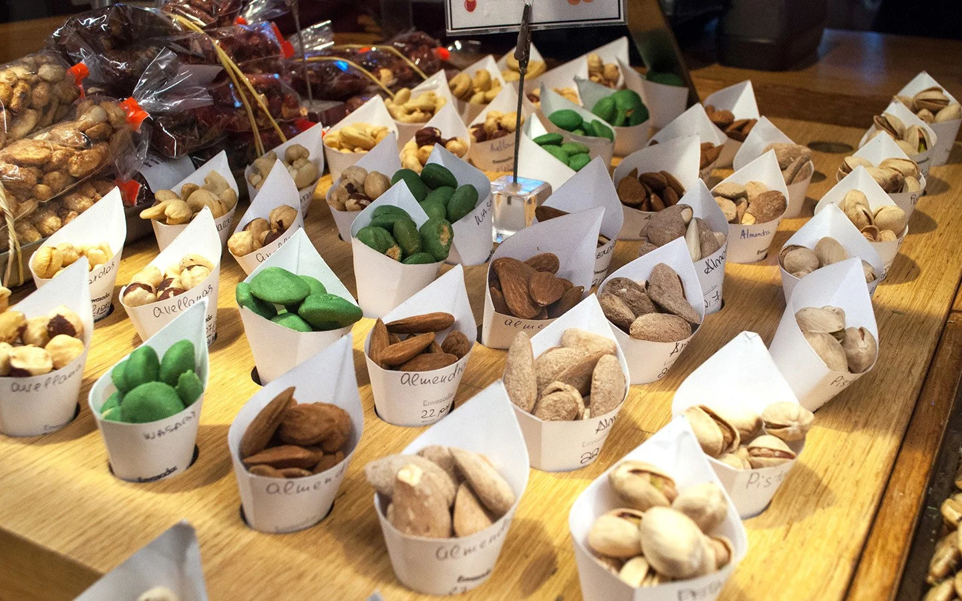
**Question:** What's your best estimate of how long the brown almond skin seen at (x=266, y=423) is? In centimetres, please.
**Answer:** My estimate is 2.7 centimetres.

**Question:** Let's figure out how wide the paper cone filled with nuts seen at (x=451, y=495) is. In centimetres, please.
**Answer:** About 4.4 centimetres across.

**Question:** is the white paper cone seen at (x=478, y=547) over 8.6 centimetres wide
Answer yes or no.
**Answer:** No.

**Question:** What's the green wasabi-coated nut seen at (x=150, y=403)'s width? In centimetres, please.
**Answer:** Somewhere near 1.2 centimetres.

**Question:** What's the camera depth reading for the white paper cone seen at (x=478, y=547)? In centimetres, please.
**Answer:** That's 38.5 centimetres.

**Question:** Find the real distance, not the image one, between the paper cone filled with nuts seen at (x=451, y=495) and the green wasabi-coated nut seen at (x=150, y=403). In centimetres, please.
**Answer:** The distance is about 10.4 centimetres.

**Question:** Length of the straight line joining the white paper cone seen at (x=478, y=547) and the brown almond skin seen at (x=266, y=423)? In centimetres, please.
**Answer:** They're about 7.7 centimetres apart.

